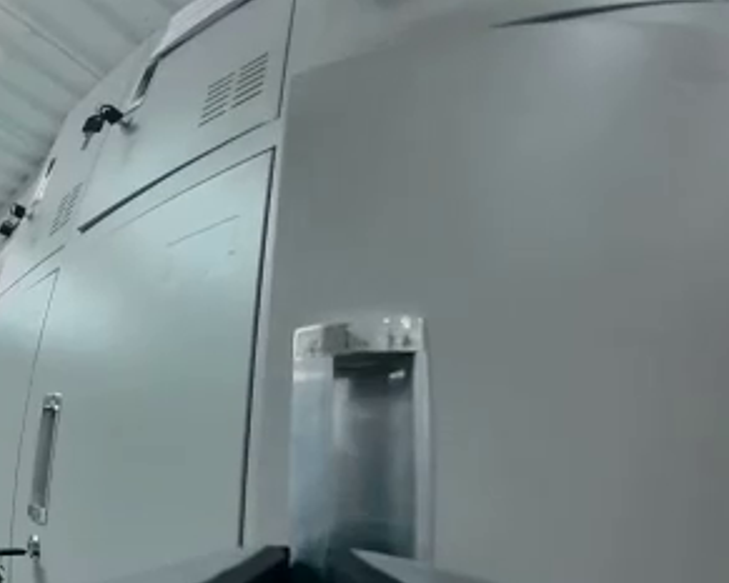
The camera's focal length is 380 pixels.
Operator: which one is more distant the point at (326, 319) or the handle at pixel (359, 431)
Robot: The point at (326, 319), I'd say.
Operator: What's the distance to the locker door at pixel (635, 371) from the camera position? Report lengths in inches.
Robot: That's 4.4 in.
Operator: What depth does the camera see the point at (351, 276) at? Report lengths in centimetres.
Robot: It's roughly 17.1 cm from the lens.
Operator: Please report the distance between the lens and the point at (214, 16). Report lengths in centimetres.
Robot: Roughly 40.8 cm.
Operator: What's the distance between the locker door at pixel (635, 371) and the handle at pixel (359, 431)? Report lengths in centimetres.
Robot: About 9.3 cm, straight-line.
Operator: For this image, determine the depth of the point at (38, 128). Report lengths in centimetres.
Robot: 175.5 cm from the camera.
